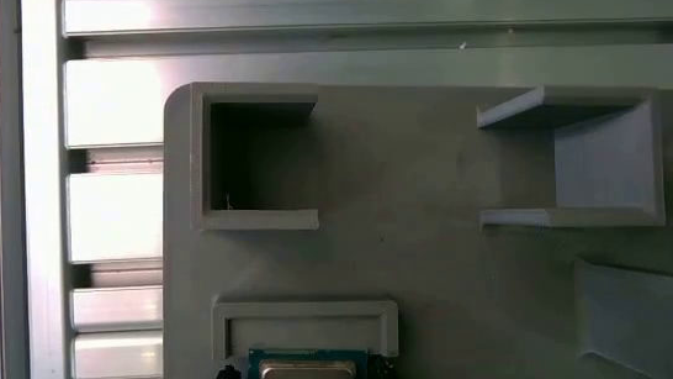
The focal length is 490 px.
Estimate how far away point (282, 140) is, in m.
0.165
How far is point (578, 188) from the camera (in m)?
0.156
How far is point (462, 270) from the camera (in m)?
0.166
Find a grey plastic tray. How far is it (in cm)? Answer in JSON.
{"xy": [397, 169], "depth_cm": 16.6}
